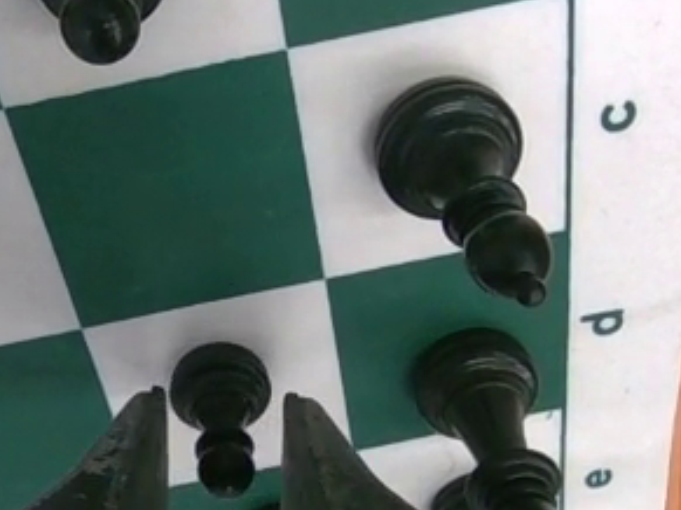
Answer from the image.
The pawn at [223, 380] has a depth from the camera of 0.153 meters.
The actual distance between the pawn at [223, 380] and point [567, 277] is close to 0.055 meters.
Comparing how far point [293, 347] and point [466, 230] are from the camera, the nearer is point [466, 230].
